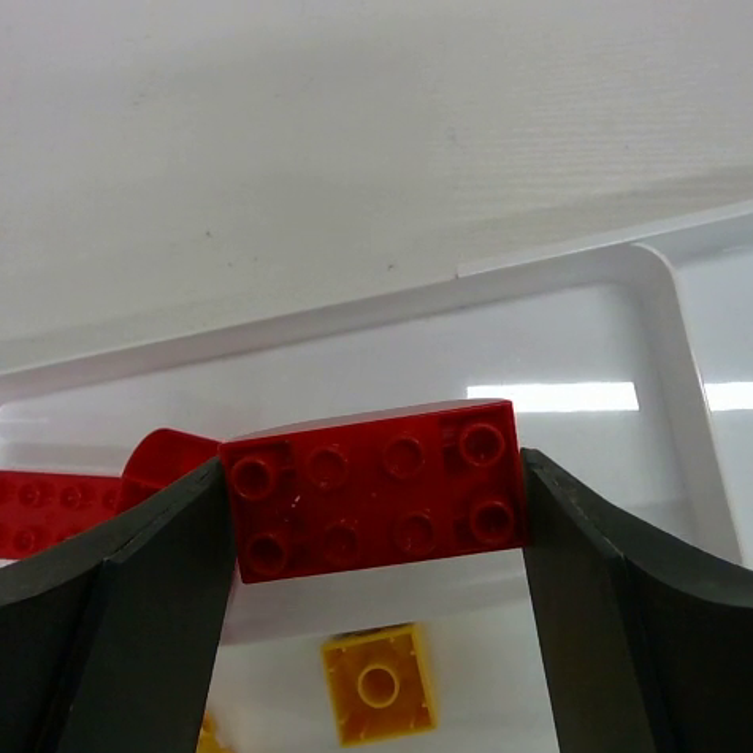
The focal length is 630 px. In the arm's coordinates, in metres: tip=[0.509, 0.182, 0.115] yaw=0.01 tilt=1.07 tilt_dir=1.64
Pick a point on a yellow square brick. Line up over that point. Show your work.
Yellow square brick: pixel (376, 669)
Where the gripper would land: (380, 465)
Gap right in the image ~ -0.011 m
Gap up in the image ~ -0.060 m
Image right, in the arm's axes = (cos(yaw), sin(yaw)) = (cos(0.01), sin(0.01)) = (1.000, 0.010)
Image up, in the arm's axes = (-sin(yaw), cos(yaw)) = (-0.010, 1.000)
Move = gap right * image right + gap up * image up = -0.011 * (1.000, 0.010) + (-0.060) * (-0.010, 1.000) = (-0.010, -0.060) m
Target = tip + move = (0.509, 0.182) + (-0.010, -0.060) = (0.499, 0.122) m
Distance to move = sqrt((-0.010)**2 + (-0.060)**2) = 0.061 m
Lined up to begin with (within 0.02 m)? 0.061 >= 0.02, so no
